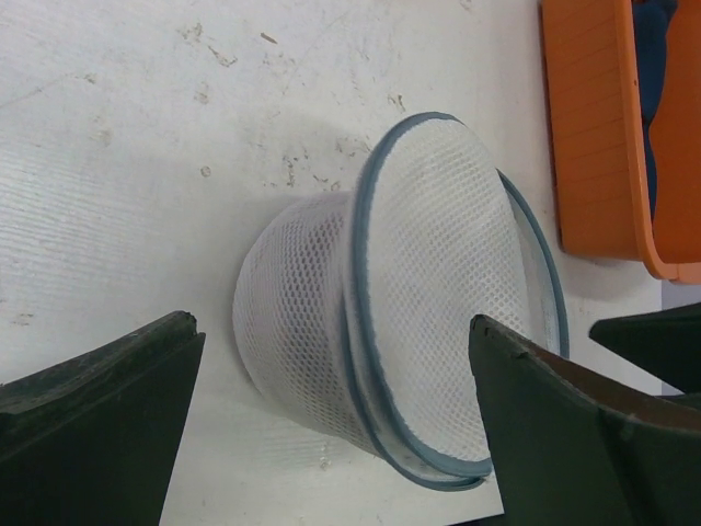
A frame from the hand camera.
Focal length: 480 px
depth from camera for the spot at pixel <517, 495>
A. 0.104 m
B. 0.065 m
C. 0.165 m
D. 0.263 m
A
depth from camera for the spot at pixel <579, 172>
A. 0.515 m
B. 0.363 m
A
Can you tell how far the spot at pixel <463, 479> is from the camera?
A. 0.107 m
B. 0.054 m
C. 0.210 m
C
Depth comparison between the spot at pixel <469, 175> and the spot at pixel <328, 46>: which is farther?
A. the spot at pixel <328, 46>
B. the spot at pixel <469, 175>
A
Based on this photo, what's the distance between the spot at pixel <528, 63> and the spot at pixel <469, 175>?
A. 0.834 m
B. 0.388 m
B
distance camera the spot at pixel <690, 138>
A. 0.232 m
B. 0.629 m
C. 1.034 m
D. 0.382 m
B
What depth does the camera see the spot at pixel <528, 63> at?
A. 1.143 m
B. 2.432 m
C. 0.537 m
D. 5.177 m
C
